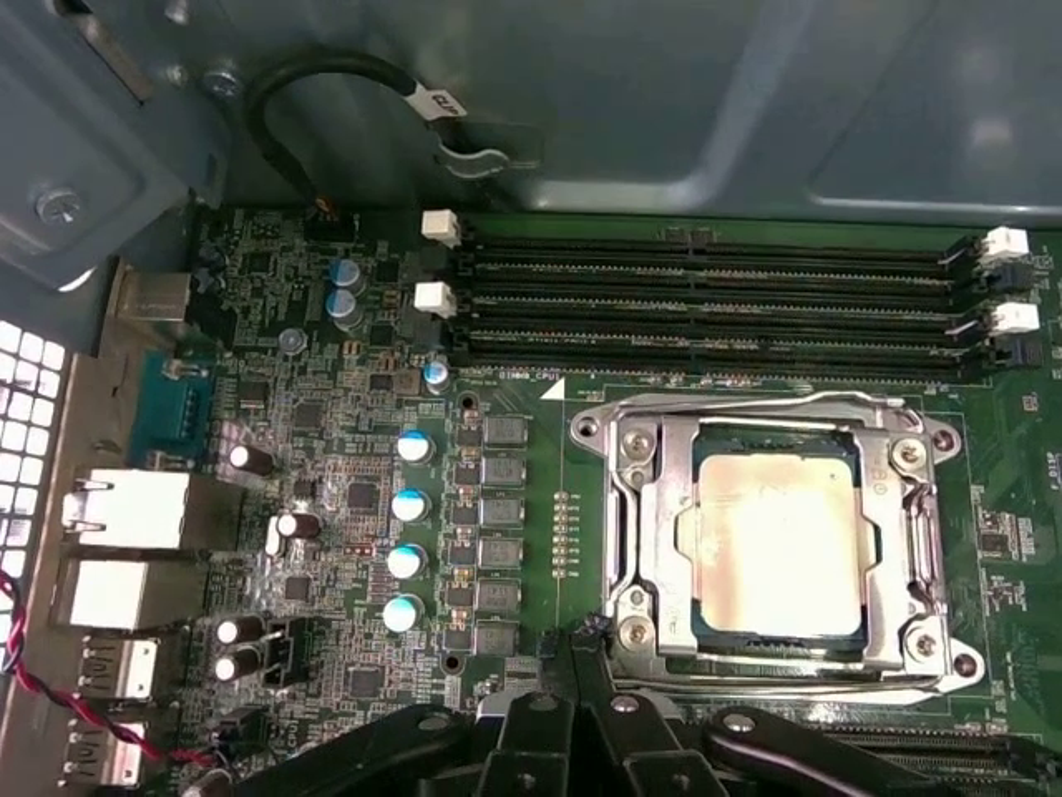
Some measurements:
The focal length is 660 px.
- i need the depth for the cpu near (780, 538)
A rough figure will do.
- approx. 16 cm
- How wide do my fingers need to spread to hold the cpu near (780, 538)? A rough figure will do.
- approx. 4 cm
